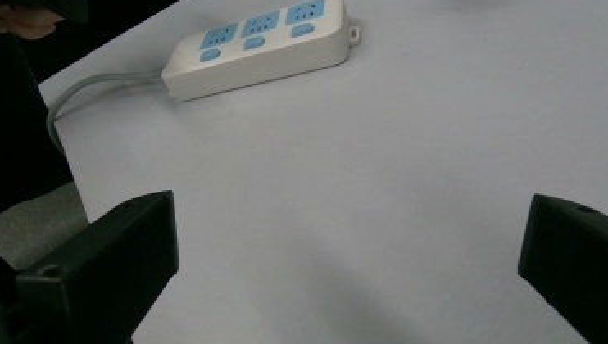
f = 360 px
- Distance from camera to the spot at (256, 236): does it exceed 10 cm? Format: JSON
- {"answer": true}
- How far back from the lens is the spot at (284, 43)? (in centimetres) Format: JSON
- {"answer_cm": 27.7}
- Please tell me the depth of the spot at (503, 182) as seen from the camera. (in centimetres) Format: JSON
- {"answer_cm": 17.4}
- Say the depth of the spot at (454, 72). (in centimetres) Format: JSON
- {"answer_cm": 23.5}
- Find the distance between the spot at (579, 238) and the camera. (in centimetres) Format: JSON
- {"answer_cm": 7.1}
